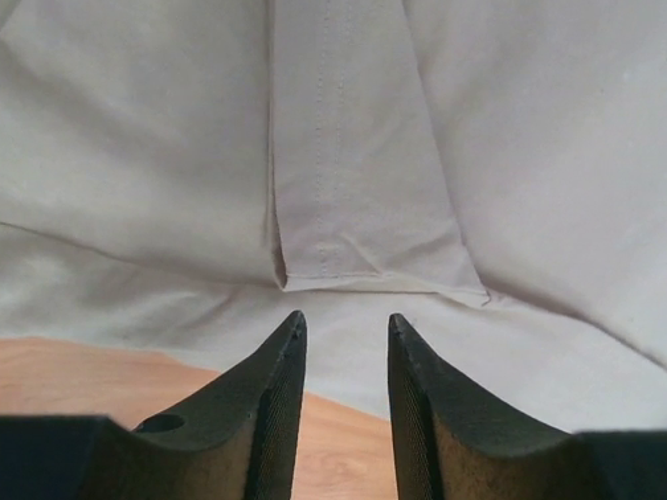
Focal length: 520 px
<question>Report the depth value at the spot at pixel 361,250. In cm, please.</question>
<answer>Approx. 20.3 cm.</answer>
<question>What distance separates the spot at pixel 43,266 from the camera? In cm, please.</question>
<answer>Approx. 17.4 cm.</answer>
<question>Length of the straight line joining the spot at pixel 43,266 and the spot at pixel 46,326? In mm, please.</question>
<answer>Approx. 20 mm.</answer>
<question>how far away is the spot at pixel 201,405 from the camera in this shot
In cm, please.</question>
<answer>Approx. 8.4 cm.</answer>
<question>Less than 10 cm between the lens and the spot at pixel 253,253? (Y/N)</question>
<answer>N.</answer>
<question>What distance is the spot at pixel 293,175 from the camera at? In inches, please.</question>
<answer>Approx. 7.2 in.</answer>
